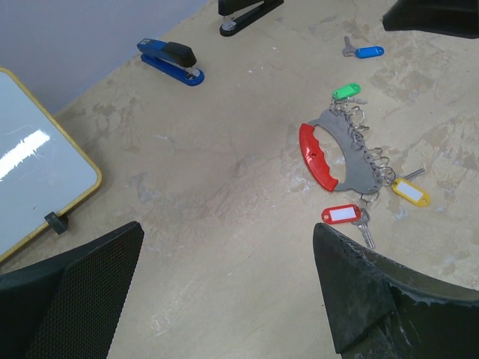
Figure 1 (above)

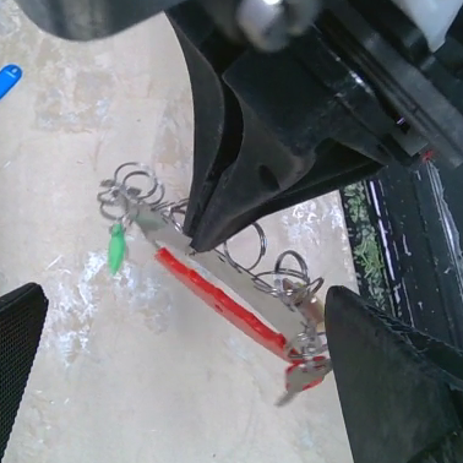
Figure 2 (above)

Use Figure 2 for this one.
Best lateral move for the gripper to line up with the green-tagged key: left.
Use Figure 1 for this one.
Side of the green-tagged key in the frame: right.
